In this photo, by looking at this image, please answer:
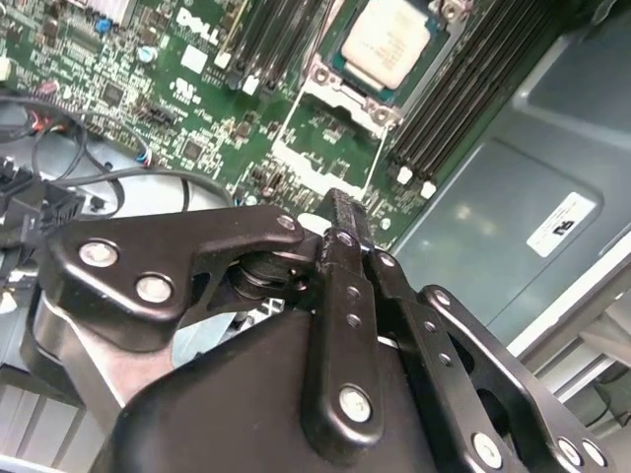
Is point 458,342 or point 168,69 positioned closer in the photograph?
point 458,342

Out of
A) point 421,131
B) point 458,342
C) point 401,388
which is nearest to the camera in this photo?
point 401,388

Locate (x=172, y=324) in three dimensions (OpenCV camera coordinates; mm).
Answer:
(-24, 16, 67)

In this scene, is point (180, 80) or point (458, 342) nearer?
point (458, 342)

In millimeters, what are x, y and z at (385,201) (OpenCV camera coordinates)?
(53, -25, 293)

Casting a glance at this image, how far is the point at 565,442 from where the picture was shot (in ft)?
0.271

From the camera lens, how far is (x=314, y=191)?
28.7 centimetres

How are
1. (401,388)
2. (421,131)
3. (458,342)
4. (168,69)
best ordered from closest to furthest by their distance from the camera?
(401,388)
(458,342)
(168,69)
(421,131)

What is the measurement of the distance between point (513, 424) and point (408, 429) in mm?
38

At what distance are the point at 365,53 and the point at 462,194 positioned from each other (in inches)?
4.38

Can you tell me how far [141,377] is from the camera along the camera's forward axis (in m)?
0.063

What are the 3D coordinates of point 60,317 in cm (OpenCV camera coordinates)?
(-4.3, 1.4, 6.6)

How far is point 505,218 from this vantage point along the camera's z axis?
215 millimetres

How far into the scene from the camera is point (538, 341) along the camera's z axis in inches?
6.25

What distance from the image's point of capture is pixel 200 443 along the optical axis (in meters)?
0.051

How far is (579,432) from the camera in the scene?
3.45 inches

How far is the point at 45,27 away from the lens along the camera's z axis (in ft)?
0.755

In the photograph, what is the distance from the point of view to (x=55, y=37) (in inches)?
9.23

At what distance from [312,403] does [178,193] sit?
264 mm

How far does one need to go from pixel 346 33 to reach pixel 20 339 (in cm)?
27.2

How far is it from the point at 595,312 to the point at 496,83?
0.166m

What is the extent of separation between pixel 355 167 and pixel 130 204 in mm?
174

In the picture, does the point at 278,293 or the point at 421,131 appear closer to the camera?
the point at 278,293
